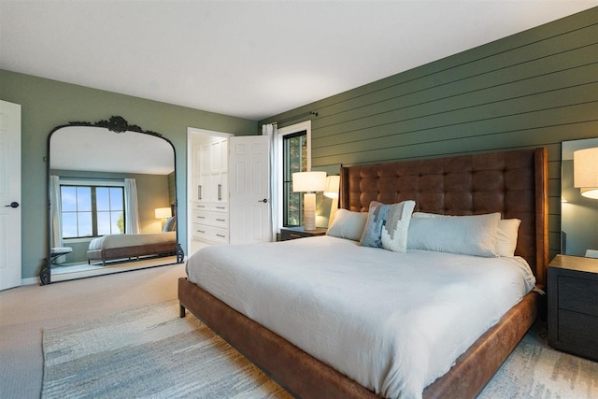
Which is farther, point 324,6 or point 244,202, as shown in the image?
point 244,202

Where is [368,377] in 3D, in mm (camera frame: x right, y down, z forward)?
(265, 675, 1126)

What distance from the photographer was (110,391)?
161cm

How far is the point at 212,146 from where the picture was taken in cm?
625

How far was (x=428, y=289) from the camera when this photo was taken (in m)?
1.44

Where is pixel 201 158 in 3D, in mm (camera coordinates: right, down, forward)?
(-2183, -919, 6625)

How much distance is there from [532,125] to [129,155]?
4826mm

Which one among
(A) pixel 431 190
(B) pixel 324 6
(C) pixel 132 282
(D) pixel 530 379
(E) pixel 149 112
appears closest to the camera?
(D) pixel 530 379

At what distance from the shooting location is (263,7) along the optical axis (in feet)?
7.48

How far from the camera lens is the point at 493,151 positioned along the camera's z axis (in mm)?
2744

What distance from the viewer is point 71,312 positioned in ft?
8.97

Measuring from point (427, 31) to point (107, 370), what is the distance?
3497mm

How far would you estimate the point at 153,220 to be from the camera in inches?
177

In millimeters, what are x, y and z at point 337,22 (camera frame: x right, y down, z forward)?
(325, -1478, 2480)

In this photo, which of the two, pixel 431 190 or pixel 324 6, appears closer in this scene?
pixel 324 6

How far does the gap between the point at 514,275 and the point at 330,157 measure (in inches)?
109

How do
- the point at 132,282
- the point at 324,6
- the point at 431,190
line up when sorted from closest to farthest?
the point at 324,6 → the point at 431,190 → the point at 132,282

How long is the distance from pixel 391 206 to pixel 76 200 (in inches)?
158

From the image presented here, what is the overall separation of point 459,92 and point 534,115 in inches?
27.3

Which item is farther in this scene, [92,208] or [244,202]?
[244,202]

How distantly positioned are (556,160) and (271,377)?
273 centimetres

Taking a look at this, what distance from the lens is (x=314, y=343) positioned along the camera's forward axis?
133 centimetres

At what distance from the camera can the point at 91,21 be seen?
247 centimetres
